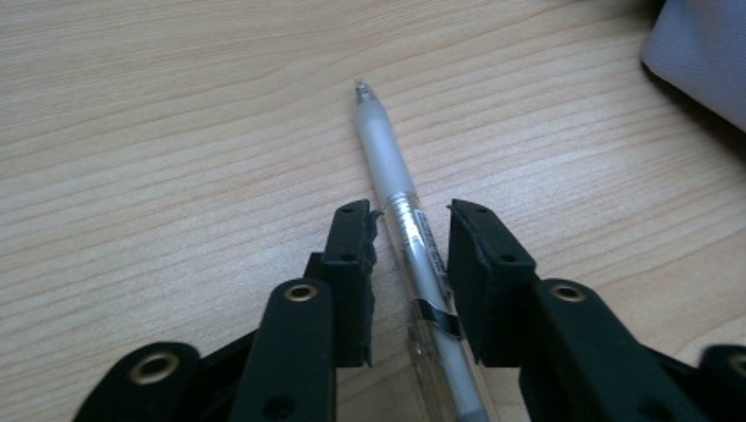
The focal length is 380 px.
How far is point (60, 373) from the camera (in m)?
0.099
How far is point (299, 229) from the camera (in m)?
0.118
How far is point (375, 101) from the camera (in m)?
0.131
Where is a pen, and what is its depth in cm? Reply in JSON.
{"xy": [417, 259], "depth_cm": 10.2}
